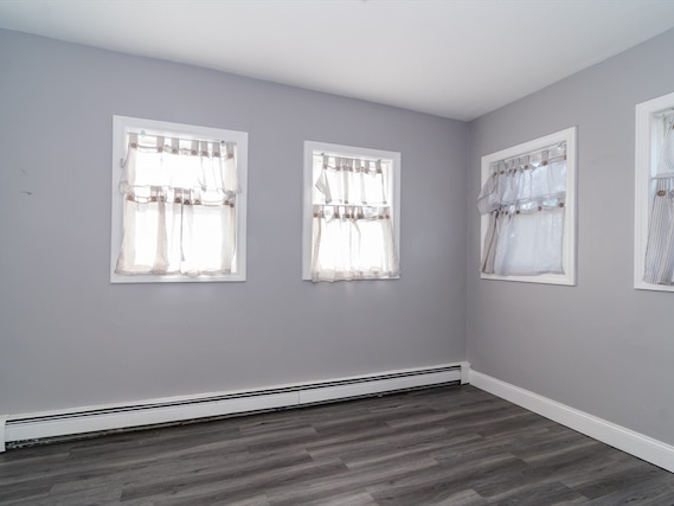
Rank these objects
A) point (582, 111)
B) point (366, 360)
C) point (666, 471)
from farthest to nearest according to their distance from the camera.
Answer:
point (366, 360)
point (582, 111)
point (666, 471)

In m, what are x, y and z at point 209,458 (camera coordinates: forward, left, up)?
(2.35, 0.81, -1.30)

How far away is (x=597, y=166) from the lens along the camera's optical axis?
279cm

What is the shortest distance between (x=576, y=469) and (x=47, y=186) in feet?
12.8

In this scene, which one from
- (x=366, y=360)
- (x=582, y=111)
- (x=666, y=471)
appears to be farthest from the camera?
(x=366, y=360)

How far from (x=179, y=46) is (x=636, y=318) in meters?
3.68

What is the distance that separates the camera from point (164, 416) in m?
2.75

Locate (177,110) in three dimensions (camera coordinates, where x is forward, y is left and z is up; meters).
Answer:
(2.83, 1.23, 1.09)

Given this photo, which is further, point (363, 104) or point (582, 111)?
point (363, 104)

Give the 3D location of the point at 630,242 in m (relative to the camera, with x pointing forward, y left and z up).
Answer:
(2.57, -2.01, 0.07)

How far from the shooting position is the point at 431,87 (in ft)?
10.6

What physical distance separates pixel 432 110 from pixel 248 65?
1.87 metres

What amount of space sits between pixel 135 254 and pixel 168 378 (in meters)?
0.97

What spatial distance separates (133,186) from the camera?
8.80ft

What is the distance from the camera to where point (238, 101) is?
9.93 feet

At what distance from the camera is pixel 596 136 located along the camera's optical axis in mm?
2796

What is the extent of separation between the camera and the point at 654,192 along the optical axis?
246 centimetres

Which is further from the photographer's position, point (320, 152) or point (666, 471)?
point (320, 152)

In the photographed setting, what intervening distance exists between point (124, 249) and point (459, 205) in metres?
3.16

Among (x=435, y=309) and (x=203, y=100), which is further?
(x=435, y=309)

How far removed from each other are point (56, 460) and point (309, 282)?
207cm

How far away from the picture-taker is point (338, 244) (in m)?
3.38

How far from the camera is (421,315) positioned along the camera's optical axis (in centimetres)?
376
